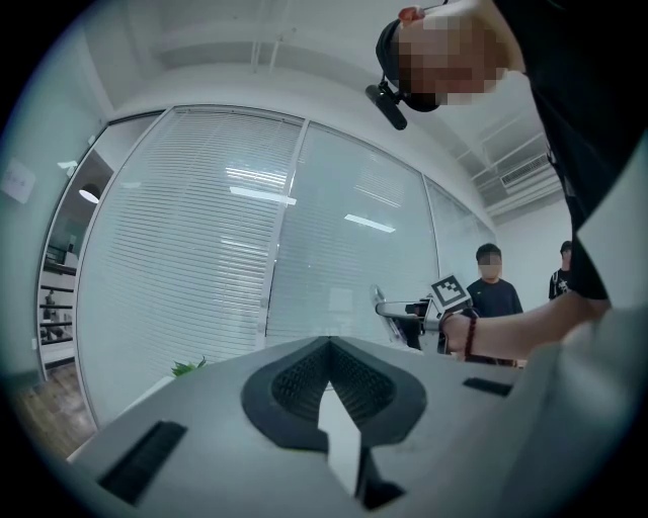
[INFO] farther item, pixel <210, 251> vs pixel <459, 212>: Pixel <459, 212>.
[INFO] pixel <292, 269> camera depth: 0.64 m.
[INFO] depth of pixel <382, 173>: 0.99 m.
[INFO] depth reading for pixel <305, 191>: 0.74 m.
